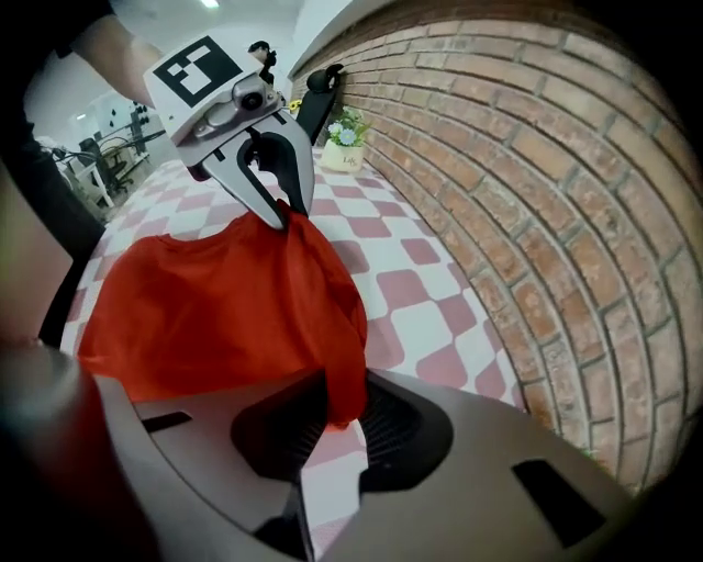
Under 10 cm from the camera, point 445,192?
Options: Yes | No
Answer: No
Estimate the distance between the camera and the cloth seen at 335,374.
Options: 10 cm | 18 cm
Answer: 10 cm
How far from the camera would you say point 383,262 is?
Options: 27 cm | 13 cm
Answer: 27 cm
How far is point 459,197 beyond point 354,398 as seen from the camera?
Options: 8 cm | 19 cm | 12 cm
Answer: 19 cm
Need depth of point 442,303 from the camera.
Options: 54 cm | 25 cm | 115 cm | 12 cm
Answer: 25 cm
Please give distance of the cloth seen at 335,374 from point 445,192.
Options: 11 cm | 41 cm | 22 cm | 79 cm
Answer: 41 cm
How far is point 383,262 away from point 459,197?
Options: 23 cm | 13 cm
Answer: 23 cm
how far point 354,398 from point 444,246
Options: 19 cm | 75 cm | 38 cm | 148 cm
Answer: 38 cm
